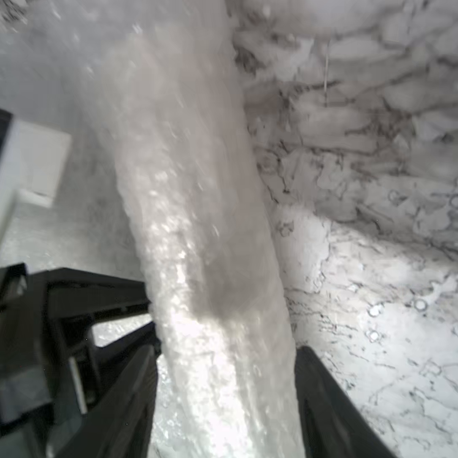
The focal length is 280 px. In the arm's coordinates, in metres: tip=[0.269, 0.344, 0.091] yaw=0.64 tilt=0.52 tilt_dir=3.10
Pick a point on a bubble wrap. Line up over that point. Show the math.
Bubble wrap: at (167, 104)
Where the gripper would land: (280, 284)
Error right in the picture ≈ -0.034 m
Error up in the picture ≈ 0.084 m
Picture right, in the arm's axes = (cos(yaw), sin(yaw)) = (cos(0.64), sin(0.64)) = (0.802, 0.597)
Picture up, in the arm's axes = (-sin(yaw), cos(yaw)) = (-0.597, 0.802)
Move = error right × picture right + error up × picture up = -0.034 × (0.802, 0.597) + 0.084 × (-0.597, 0.802) = (-0.077, 0.047) m
Goal = tip + move = (0.269, 0.344) + (-0.077, 0.047) = (0.192, 0.391) m
Length of the move = √((-0.077)² + 0.047²) = 0.090 m
Lined up already (within 0.02 m)? 0.090 ≥ 0.02, so no
